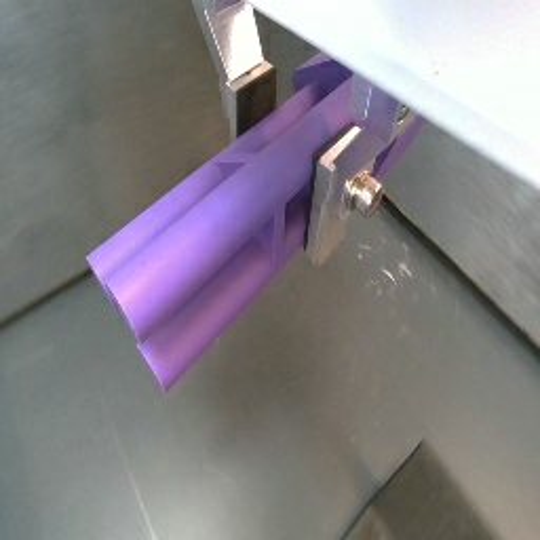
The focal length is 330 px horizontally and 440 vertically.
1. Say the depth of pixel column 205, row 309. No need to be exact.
11cm
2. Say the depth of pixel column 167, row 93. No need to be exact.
26cm
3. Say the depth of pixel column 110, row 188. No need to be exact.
24cm
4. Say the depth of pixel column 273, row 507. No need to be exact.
18cm
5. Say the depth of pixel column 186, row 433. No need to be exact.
20cm
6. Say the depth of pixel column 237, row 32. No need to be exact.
13cm
